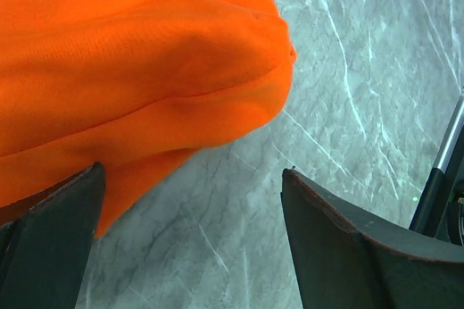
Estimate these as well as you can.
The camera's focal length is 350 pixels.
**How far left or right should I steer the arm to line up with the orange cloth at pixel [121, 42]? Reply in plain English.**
Centering the tool tip on the orange cloth at pixel [121, 42] calls for a sideways translation of 2.6 cm left.

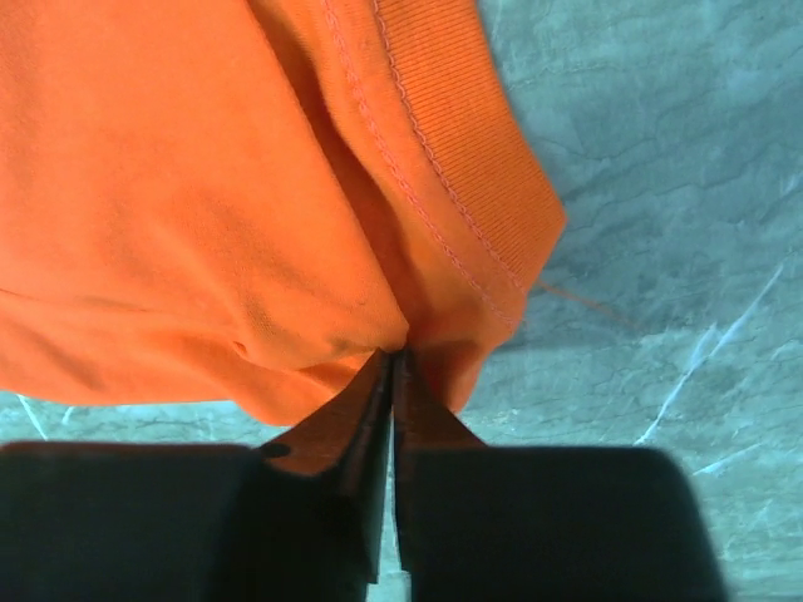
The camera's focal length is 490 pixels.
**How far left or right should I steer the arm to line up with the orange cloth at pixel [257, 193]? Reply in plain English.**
Centering the tool tip on the orange cloth at pixel [257, 193] calls for a sideways translation of 3.2 cm left.

